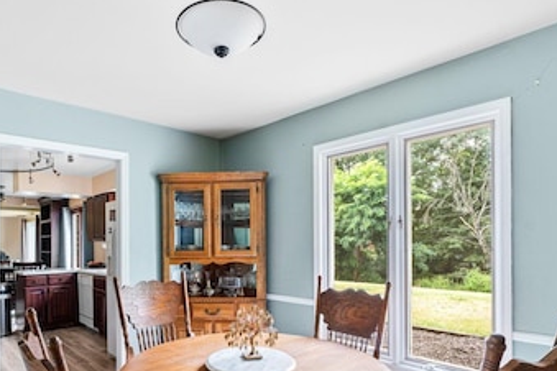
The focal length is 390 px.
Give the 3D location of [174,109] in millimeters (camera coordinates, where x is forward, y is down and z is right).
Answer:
(3425, -628, -911)

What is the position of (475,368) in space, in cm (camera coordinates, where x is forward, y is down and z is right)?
(250, 117, 122)

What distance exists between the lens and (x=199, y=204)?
368 centimetres

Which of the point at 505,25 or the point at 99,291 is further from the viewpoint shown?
the point at 99,291

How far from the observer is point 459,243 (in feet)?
8.78

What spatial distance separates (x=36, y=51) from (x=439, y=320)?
121 inches

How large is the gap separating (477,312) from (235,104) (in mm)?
2329

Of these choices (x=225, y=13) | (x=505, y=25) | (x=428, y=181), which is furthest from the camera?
(x=428, y=181)

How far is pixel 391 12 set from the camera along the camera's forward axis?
217 cm

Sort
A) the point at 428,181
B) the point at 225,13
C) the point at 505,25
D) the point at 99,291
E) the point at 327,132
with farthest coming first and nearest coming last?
the point at 99,291
the point at 327,132
the point at 428,181
the point at 505,25
the point at 225,13

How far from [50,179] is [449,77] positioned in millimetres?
5743

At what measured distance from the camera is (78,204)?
6.88 metres

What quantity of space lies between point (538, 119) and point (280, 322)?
7.89 feet

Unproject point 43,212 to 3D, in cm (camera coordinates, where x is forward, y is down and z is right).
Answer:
(739, 56, -471)

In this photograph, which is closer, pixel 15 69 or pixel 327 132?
pixel 15 69

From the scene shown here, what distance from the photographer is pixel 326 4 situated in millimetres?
2065

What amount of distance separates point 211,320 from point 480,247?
2151 millimetres

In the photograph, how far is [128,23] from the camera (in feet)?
6.92

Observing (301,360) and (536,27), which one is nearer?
(301,360)

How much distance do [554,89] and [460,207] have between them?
2.58ft

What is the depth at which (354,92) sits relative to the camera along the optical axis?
325 cm

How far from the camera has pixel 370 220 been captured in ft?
10.2

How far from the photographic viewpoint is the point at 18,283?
17.7ft
